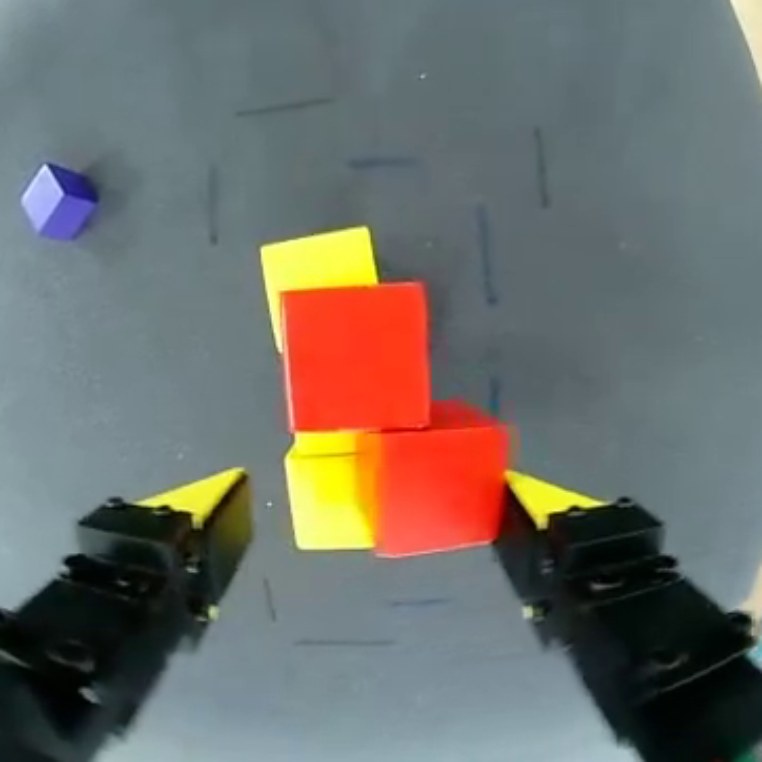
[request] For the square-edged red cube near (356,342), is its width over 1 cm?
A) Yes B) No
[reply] A
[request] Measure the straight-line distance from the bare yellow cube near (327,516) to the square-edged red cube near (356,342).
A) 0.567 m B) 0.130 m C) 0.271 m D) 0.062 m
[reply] D
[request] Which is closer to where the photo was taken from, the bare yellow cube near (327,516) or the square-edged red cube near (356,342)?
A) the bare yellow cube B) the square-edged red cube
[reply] B
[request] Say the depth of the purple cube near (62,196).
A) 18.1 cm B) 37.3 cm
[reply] A
